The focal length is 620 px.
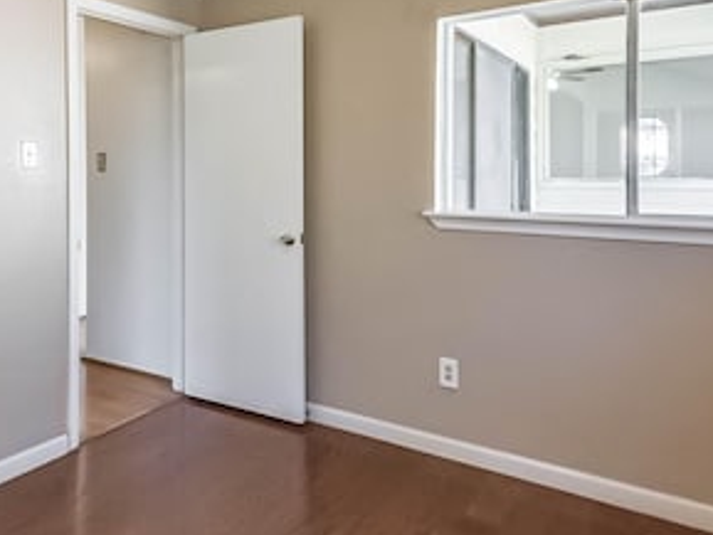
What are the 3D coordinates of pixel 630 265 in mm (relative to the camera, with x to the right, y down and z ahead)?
(967, -35, 2469)

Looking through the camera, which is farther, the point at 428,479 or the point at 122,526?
the point at 428,479

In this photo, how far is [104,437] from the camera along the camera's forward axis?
292 cm

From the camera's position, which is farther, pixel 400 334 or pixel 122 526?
pixel 400 334

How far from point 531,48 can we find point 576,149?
1.71ft

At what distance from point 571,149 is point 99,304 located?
2963 millimetres

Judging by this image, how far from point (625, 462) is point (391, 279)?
1095 millimetres

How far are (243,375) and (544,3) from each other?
2222mm

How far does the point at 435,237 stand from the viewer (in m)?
2.81

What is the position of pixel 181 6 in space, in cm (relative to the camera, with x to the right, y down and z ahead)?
(-96, -143, 312)

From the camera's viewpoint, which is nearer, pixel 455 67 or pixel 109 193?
pixel 455 67

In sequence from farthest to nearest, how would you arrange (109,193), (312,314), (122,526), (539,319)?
(109,193)
(312,314)
(539,319)
(122,526)

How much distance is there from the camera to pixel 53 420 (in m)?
2.66

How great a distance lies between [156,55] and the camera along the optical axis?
3.41 meters

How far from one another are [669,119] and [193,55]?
220 centimetres

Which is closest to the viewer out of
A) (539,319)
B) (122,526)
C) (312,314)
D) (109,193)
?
(122,526)

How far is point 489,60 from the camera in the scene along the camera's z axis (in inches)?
118

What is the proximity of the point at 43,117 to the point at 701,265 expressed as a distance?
2.56m

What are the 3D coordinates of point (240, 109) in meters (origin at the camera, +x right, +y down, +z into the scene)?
(-0.60, -0.81, 3.04)

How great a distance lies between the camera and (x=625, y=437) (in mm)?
2573

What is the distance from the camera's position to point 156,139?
11.5 ft

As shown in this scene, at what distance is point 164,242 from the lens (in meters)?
3.57

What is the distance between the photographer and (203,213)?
3236 mm
